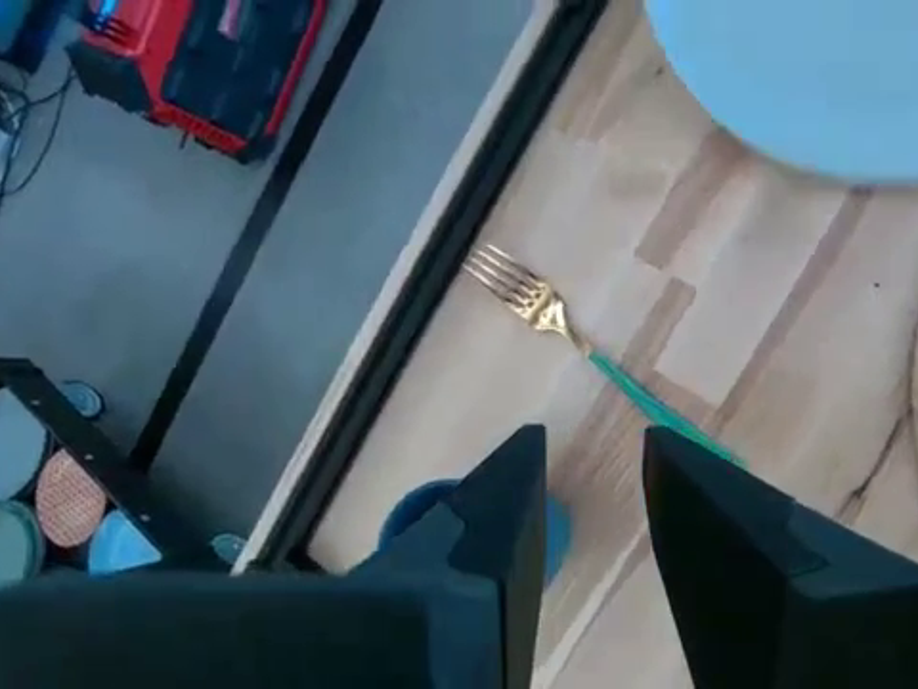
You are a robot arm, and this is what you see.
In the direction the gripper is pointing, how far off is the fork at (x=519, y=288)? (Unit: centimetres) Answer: Approx. 27.8cm
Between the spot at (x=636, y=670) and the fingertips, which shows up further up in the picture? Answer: The fingertips
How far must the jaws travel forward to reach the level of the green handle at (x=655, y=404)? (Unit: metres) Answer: Approx. 0.226m
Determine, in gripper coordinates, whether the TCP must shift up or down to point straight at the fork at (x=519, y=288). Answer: Down
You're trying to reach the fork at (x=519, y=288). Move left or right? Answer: Left
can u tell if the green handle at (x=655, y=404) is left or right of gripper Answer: Right
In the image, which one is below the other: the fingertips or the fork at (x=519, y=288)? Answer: The fingertips
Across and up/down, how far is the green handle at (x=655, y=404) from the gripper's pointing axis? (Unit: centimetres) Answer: 5.0cm to the right, 9.5cm down
